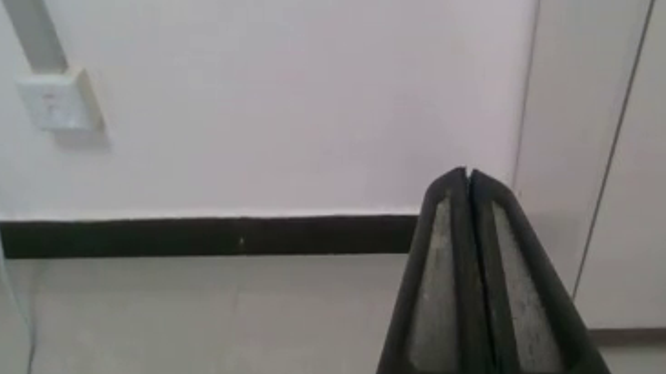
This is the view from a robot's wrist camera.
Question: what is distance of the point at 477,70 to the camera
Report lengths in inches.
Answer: 30.3 inches

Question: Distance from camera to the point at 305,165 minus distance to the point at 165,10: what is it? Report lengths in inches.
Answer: 4.5 inches

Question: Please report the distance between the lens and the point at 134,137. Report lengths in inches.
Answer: 33.7 inches

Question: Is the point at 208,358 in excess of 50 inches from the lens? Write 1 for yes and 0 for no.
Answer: 0

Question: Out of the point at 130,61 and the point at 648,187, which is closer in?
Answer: The point at 648,187

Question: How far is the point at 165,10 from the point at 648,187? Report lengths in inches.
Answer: 23.2 inches

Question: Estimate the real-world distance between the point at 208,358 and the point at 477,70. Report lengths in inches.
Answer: 21.1 inches

